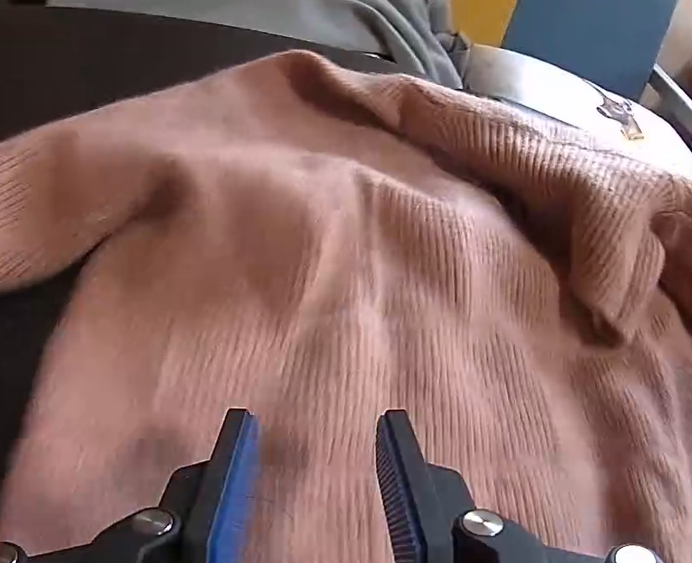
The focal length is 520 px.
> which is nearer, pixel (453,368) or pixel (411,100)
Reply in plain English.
Pixel (453,368), I think.
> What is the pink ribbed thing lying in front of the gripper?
It is a knitted sweater with long sleeves.
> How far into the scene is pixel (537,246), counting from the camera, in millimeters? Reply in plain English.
That's 243 mm.
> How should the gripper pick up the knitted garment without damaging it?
Pinch a thick fold of the fabric gently and lift slowly so the knit doesn't snag or stretch.
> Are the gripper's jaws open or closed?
Open
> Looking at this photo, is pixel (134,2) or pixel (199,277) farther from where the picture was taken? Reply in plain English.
The more distant is pixel (134,2).
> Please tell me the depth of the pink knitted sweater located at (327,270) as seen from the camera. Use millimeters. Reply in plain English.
About 189 mm from the camera.
